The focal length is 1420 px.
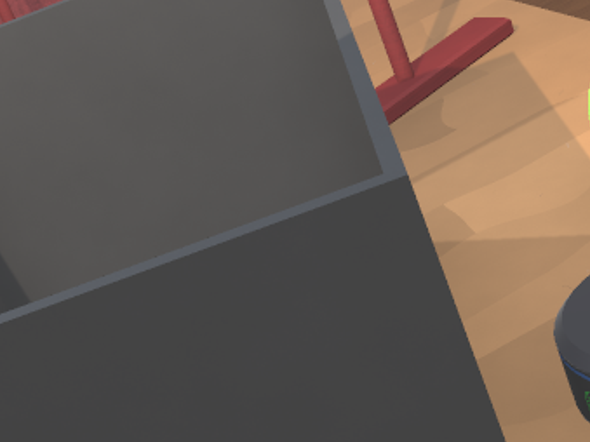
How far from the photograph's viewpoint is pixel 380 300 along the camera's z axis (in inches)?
13.37

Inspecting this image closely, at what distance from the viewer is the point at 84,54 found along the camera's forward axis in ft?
2.01

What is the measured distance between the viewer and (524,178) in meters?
0.69

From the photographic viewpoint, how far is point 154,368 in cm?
34.3

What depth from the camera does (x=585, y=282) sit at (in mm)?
521

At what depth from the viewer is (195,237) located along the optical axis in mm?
653
